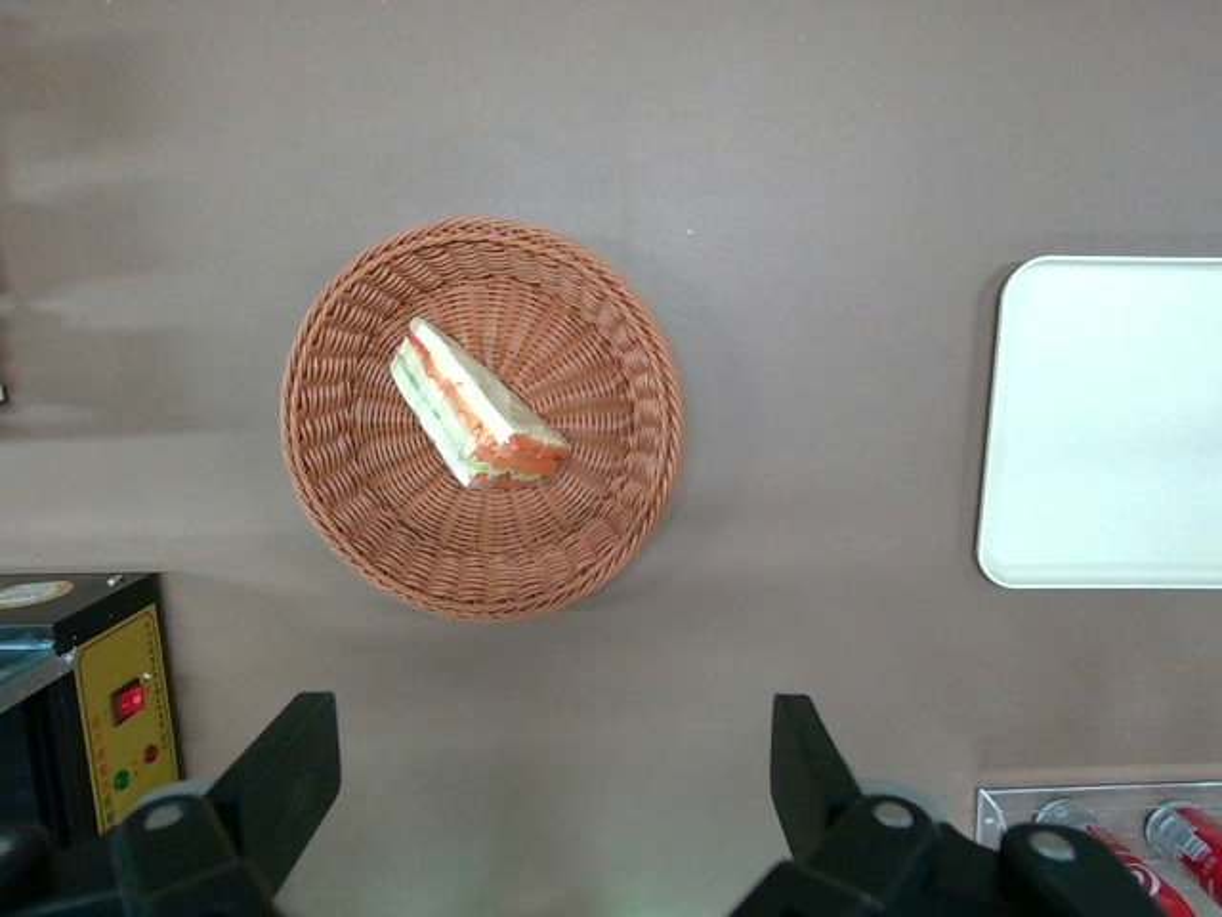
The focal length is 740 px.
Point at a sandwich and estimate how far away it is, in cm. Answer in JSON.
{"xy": [474, 405], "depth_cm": 48.3}
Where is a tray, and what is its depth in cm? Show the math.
Pixel: (1117, 421)
Edge pixels: (1098, 256), (1098, 587)
Span in pixels = 587 - 256 = 331 px
Actual span ≈ 26.8 cm
Depth = focal length × actual span / span in pixels = 740 × 26.8 / 331 = 59.9 cm
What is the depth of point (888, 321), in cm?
58.0
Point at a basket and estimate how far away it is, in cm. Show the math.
Pixel: (611, 516)
Edge pixels: (281, 419), (682, 419)
Span in pixels = 682 - 281 = 401 px
Actual span ≈ 29.2 cm
Depth = focal length × actual span / span in pixels = 740 × 29.2 / 401 = 53.9 cm
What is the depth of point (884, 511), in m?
0.606
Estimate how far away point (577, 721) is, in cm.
63.7
